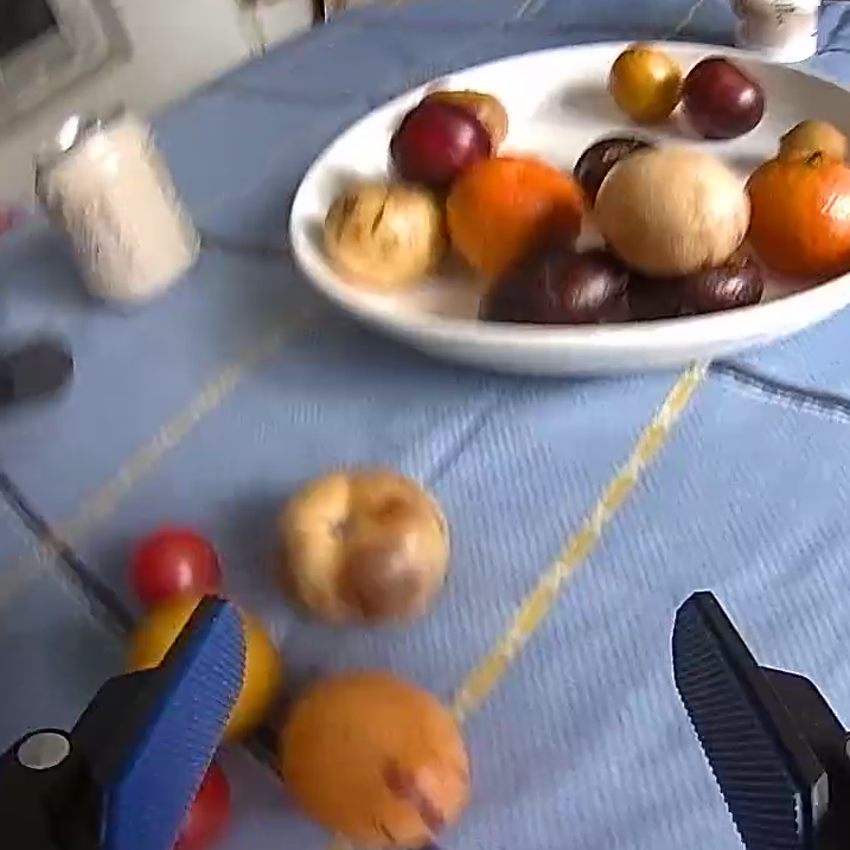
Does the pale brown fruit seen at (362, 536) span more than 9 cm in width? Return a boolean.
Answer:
False
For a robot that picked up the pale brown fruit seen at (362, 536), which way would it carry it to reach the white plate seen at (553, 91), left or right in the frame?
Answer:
right
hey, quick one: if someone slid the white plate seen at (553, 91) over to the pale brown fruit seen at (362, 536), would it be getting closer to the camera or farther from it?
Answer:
closer
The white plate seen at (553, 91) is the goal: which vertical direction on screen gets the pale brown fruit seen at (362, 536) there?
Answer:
up
